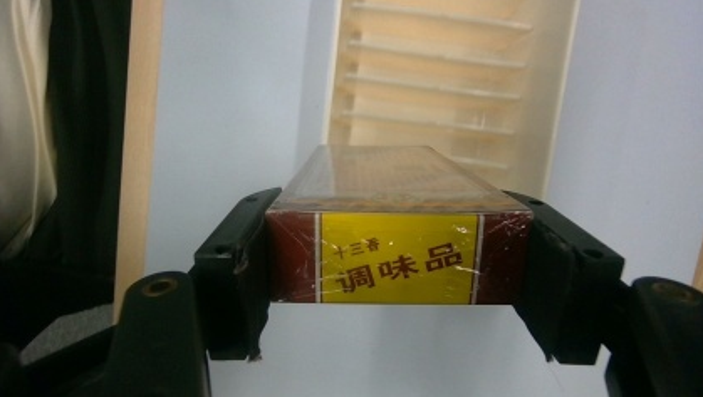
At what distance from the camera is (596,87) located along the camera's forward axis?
314mm

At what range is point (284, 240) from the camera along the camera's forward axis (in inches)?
3.20

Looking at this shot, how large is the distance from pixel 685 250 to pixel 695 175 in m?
0.070

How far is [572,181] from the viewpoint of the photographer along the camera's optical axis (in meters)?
0.324

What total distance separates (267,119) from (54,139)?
211 mm

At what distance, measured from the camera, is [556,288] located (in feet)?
0.238

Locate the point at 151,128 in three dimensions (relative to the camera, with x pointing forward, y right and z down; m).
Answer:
(0.304, -0.167, -0.059)

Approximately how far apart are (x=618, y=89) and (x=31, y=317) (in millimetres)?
652

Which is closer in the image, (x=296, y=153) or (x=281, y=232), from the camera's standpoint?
(x=281, y=232)

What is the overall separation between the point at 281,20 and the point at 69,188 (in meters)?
0.265

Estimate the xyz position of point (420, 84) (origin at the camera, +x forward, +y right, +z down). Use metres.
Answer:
(0.250, 0.047, -0.078)

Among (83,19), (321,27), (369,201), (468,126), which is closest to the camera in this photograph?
(369,201)

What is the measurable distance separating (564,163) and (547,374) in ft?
0.665

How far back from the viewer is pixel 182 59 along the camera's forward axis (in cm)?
29.7

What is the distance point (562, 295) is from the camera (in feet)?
0.231

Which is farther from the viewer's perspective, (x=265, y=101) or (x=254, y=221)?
(x=265, y=101)

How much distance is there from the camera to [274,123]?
0.307 meters

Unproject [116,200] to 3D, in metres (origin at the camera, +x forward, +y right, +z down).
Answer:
(0.369, -0.239, 0.002)

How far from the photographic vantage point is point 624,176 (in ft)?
1.067

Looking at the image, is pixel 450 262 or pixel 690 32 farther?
pixel 690 32

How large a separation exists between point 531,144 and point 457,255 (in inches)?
7.60

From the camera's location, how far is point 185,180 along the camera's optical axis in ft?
1.018

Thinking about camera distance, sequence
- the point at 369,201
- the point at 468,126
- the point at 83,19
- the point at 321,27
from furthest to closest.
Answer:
the point at 83,19
the point at 321,27
the point at 468,126
the point at 369,201
